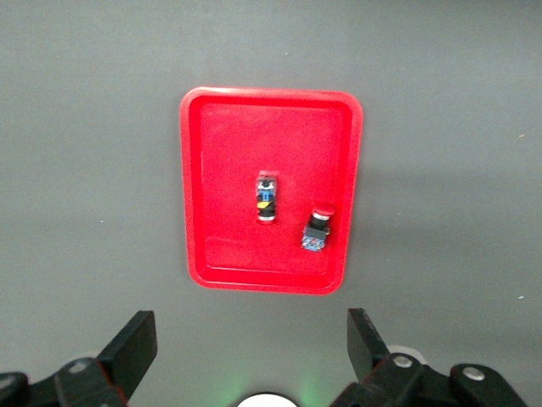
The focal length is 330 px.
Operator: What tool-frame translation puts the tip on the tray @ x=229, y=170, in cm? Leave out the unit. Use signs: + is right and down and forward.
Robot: -6.1, -9.0, +37.6
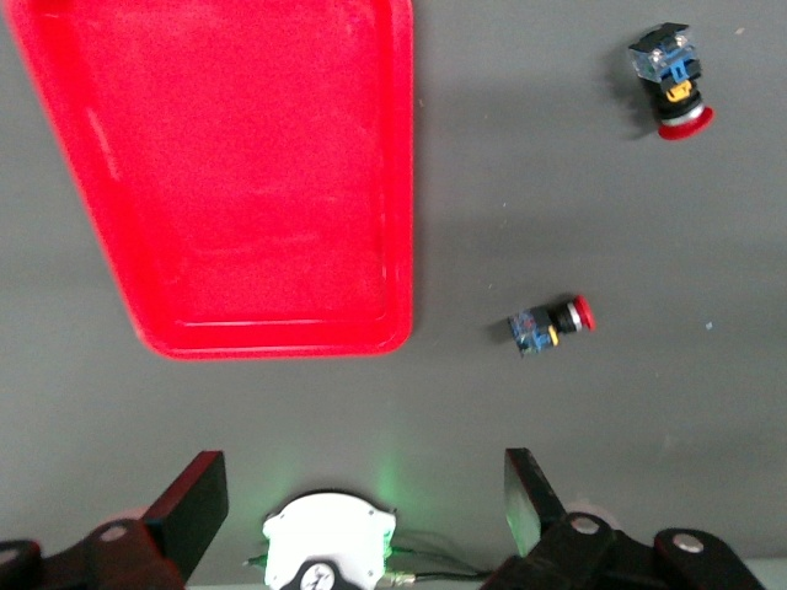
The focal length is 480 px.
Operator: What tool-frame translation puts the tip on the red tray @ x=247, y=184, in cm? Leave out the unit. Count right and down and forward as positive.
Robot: -11.8, -13.9, +25.4
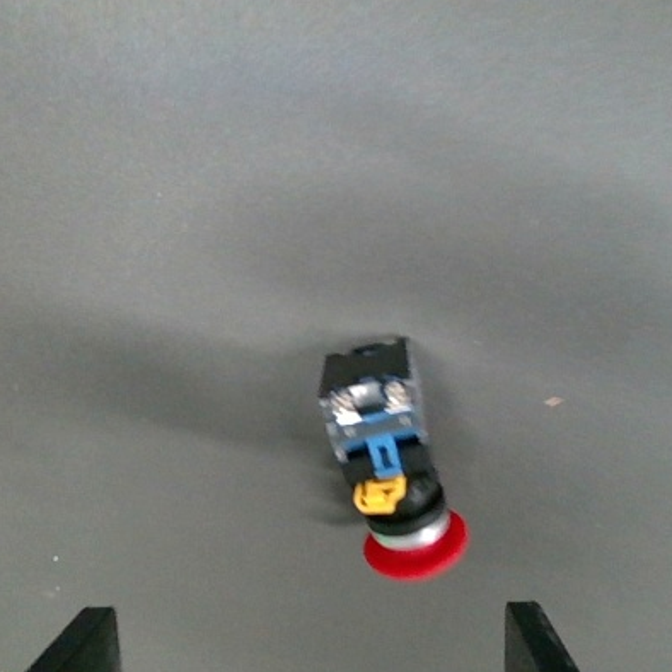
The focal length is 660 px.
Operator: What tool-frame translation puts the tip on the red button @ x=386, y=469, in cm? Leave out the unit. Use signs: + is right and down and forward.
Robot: +1.9, -3.7, +4.2
